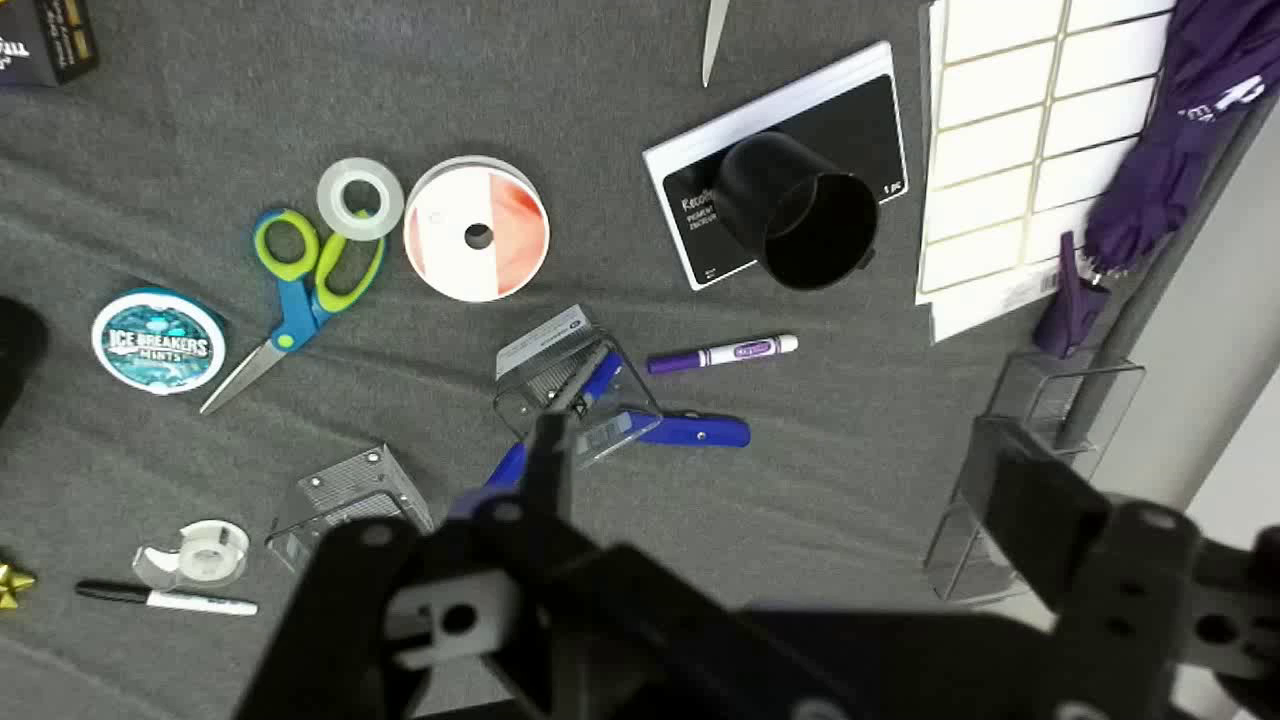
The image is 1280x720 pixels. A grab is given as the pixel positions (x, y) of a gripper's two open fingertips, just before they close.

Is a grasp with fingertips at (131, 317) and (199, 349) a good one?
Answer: No

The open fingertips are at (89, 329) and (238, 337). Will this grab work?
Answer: Yes

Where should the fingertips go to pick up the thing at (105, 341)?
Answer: [[93, 305], [233, 359]]

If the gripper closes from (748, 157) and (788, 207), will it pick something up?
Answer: Yes

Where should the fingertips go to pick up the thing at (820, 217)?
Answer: [[741, 254], [828, 150]]

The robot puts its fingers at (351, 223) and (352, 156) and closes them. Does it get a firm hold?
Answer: No

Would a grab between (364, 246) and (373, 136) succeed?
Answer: Yes

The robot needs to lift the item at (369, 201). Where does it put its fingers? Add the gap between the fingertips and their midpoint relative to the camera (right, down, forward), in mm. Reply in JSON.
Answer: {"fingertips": [[356, 246], [374, 135]], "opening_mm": 79, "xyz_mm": [-186, -115, 497]}

